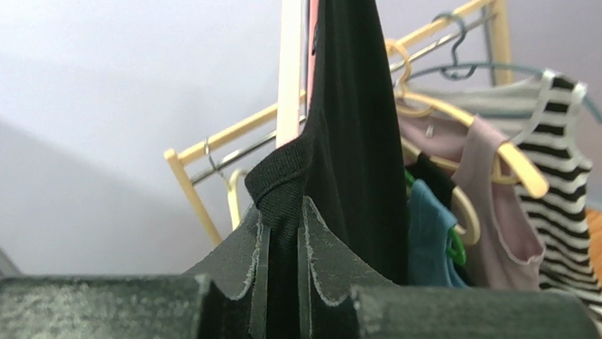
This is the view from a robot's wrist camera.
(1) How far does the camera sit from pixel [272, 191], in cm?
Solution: Maybe 12.6 centimeters.
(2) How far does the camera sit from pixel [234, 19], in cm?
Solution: Maybe 73.1 centimeters.
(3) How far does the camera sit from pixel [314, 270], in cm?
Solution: Maybe 7.9 centimeters.
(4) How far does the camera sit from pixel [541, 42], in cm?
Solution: Maybe 91.4 centimeters.
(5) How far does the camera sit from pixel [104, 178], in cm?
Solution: Maybe 71.1 centimeters.
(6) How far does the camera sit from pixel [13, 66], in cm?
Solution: Maybe 59.7 centimeters.
